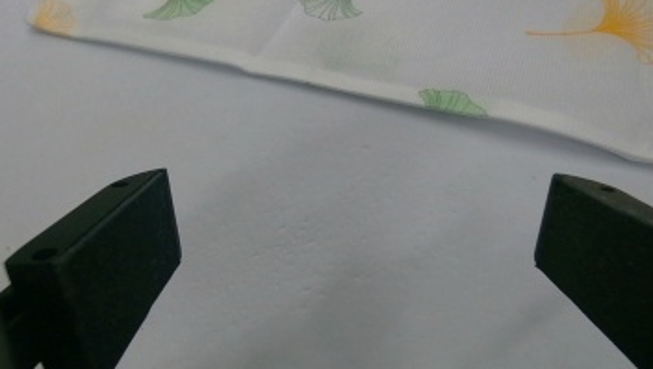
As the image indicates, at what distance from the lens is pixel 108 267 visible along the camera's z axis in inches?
2.81

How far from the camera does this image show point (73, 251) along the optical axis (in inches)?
2.51

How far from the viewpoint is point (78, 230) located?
6.9cm

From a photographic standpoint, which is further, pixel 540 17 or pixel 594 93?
pixel 540 17

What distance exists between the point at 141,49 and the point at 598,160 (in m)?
0.230

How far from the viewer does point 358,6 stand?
22.3 cm

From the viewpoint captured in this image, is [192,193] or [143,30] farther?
[143,30]

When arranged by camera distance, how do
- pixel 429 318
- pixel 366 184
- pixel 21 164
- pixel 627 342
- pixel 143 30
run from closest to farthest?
1. pixel 627 342
2. pixel 429 318
3. pixel 366 184
4. pixel 21 164
5. pixel 143 30

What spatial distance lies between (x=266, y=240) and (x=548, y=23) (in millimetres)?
174

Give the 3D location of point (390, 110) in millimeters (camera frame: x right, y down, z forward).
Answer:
(29, -33, 184)

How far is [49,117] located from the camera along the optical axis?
20.7 cm

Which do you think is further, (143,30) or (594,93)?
(143,30)

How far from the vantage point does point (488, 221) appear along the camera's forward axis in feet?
0.493

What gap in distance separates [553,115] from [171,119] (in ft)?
0.571

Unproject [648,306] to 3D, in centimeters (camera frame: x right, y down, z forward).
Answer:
(5.6, 2.1, 6.9)

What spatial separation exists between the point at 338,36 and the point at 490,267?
139 millimetres

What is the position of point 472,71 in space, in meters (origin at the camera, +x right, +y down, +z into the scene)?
(0.068, -0.053, 0.190)

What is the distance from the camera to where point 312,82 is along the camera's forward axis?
197 mm

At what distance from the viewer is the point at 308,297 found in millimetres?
144

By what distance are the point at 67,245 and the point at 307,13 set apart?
7.63 inches

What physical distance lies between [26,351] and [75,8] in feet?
0.851

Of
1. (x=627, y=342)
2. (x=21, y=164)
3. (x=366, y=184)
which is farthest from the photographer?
(x=21, y=164)

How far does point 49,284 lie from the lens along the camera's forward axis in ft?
0.201
